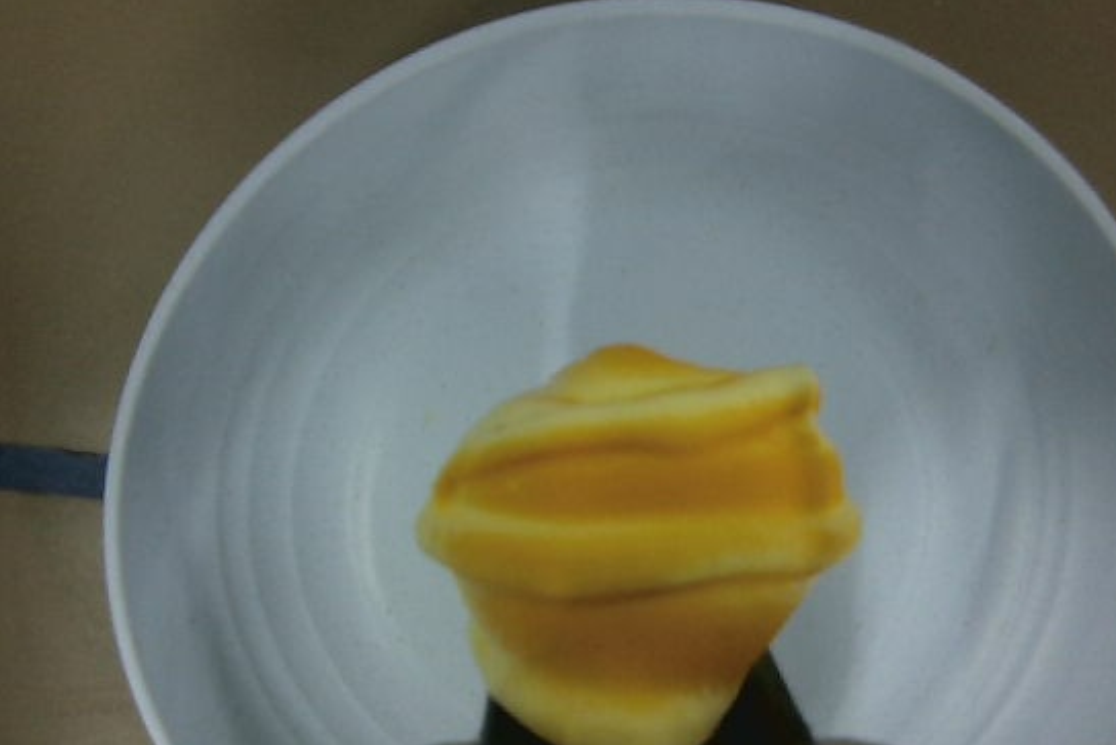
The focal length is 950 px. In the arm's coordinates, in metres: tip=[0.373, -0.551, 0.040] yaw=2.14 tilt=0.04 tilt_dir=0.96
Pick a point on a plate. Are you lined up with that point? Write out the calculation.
Plate: pixel (716, 181)
Spot straight below the gripper: (630, 698)
Offset right in the picture: about 0.020 m
Offset up in the picture: about 0.086 m
Picture right, in the arm's axes = (cos(yaw), sin(yaw)) = (cos(2.14), sin(2.14)) = (-0.539, 0.842)
Picture up, in the arm's axes = (-sin(yaw), cos(yaw)) = (-0.842, -0.539)
Move = offset right * picture right + offset up * picture up = 0.020 * (-0.539, 0.842) + 0.086 * (-0.842, -0.539) = (-0.083, -0.030) m
Target = tip + move = (0.373, -0.551) + (-0.083, -0.030) = (0.290, -0.581) m
Distance to move = sqrt((-0.083)^2 + (-0.030)^2) = 0.088 m
Lined up (within 0.02 m)? 0.088 >= 0.02, so no
